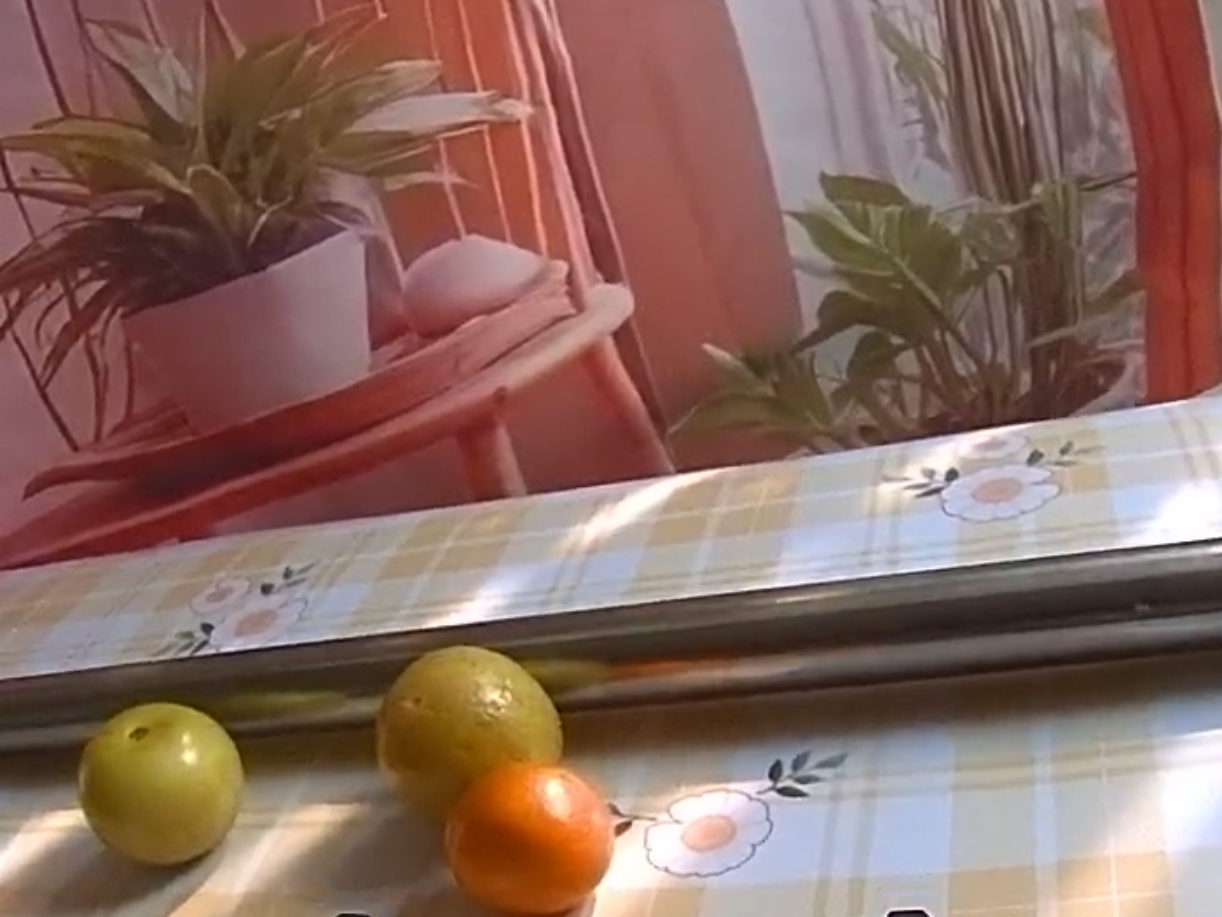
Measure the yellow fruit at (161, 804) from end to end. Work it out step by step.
Real size ~ 4.5 cm
Endpoints: (161, 704), (161, 865)
Apparent size = 865 - 704 = 161 px
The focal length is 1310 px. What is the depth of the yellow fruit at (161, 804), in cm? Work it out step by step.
Distance = focal length * real size / apparent size = 1310 * 4.5 / 161 = 36.6 cm
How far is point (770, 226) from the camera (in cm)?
79.6
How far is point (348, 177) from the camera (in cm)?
67.8
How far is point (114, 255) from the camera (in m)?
0.650
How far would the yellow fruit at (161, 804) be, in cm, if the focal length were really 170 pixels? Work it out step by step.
Distance = focal length * real size / apparent size = 170 * 4.5 / 161 = 4.8 cm
